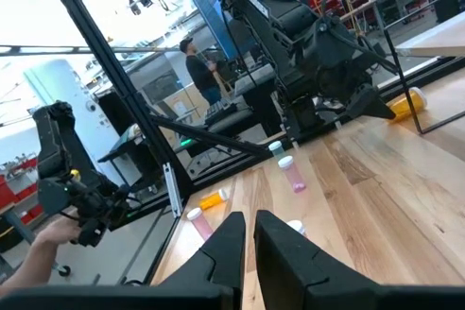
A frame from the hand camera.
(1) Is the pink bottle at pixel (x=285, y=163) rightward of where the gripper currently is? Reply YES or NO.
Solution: YES
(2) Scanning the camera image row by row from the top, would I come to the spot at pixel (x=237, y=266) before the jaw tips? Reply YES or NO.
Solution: NO.
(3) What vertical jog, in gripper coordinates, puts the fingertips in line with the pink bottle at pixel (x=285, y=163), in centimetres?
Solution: The gripper's vertical error to the pink bottle at pixel (x=285, y=163), expressed in its own frame, is 11.1 centimetres down.
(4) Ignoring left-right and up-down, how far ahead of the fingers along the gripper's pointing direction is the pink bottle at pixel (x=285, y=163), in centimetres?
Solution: Along the tool axis, the pink bottle at pixel (x=285, y=163) sits beyond the tool tip by 38.4 centimetres.
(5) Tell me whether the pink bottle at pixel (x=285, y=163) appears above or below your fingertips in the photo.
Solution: In the photo, the pink bottle at pixel (x=285, y=163) is above the fingertips.
